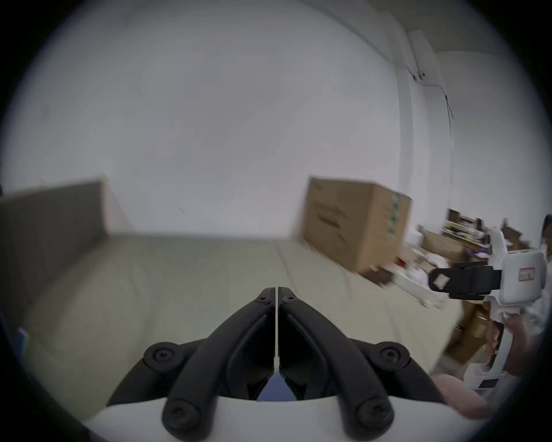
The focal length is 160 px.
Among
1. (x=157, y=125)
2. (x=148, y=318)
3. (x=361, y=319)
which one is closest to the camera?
(x=148, y=318)

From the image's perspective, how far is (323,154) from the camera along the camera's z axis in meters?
1.253

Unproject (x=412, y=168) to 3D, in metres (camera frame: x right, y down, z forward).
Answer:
(1.982, -0.769, 1.745)

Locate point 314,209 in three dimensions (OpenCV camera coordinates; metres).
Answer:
(0.290, -0.096, 1.212)

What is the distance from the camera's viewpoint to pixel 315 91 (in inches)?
41.97

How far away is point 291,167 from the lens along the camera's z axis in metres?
1.181

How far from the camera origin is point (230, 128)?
0.940 m

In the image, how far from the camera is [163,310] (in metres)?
0.378

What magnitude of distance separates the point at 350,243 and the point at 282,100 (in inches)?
43.65

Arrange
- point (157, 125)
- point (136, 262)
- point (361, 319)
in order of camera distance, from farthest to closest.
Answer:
point (157, 125)
point (136, 262)
point (361, 319)

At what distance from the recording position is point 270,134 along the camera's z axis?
3.453ft

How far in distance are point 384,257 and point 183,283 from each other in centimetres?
112.3

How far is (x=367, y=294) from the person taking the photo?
24.26 inches

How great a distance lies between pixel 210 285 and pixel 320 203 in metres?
0.895

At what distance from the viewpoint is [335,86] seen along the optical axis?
1108mm

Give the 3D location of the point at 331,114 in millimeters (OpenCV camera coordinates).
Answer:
(488, -945, 1182)

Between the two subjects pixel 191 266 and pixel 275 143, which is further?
pixel 275 143

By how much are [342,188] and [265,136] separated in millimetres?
633

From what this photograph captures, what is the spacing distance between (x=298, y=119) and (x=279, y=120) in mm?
165

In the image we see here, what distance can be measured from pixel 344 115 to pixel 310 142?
51.7 centimetres

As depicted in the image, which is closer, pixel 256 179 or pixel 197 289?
pixel 197 289

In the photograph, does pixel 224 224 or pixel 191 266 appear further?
pixel 224 224

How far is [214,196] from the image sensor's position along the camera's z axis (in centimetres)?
102.4
